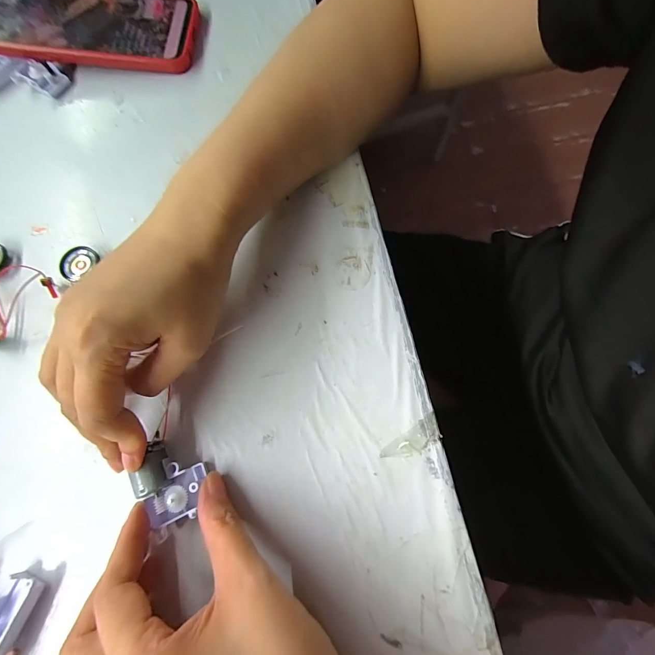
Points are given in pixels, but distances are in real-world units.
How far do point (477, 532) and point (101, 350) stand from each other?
0.384 meters

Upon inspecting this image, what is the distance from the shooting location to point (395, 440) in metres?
0.201

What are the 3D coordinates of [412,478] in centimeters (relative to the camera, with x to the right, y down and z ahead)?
(4.8, 8.5, 19.5)

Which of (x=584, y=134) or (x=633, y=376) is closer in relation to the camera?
(x=633, y=376)

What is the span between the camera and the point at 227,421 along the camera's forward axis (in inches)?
8.16

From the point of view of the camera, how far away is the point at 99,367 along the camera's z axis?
0.148 metres

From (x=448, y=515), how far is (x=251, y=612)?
0.110 metres

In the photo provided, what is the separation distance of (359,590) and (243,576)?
0.068m

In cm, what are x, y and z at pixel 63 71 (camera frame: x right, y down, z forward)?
(-22.1, -21.4, 27.8)

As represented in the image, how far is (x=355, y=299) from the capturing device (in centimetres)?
22.6

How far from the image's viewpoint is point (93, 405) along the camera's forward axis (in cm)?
15.1

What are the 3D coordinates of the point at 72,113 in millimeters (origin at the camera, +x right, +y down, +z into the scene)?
(-210, -177, 275)

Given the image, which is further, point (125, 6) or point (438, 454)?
point (125, 6)

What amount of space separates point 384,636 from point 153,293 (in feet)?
0.680

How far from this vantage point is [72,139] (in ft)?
0.879

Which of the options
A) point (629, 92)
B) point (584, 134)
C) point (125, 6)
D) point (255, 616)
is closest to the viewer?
point (255, 616)

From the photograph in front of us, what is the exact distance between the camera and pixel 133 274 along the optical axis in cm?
15.6

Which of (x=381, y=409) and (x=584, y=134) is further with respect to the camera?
(x=584, y=134)

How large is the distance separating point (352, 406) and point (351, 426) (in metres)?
0.012

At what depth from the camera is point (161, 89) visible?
10.82 inches

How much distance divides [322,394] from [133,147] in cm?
24.5

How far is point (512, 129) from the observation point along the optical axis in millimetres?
1002

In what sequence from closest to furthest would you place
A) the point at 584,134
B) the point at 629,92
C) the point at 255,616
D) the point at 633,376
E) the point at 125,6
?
the point at 255,616 → the point at 629,92 → the point at 633,376 → the point at 125,6 → the point at 584,134
